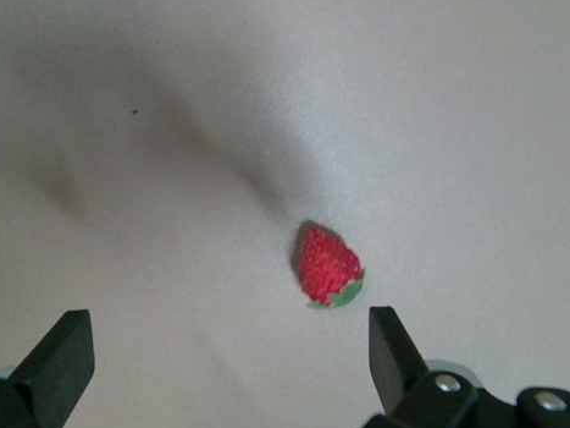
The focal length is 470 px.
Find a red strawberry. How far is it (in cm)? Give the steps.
Position in the image: (328, 270)
Opposite edges: (325, 306), (336, 238)
Size in pixels = √((336 − 325)² + (306 − 238)²) = 69 px
True size ≈ 3.1 cm
Distance from the camera = focal length × true size / size in pixels = 470 × 3.1 / 69 = 21.1 cm
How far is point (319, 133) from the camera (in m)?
0.227
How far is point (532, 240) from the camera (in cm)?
24.4
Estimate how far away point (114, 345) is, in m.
0.230
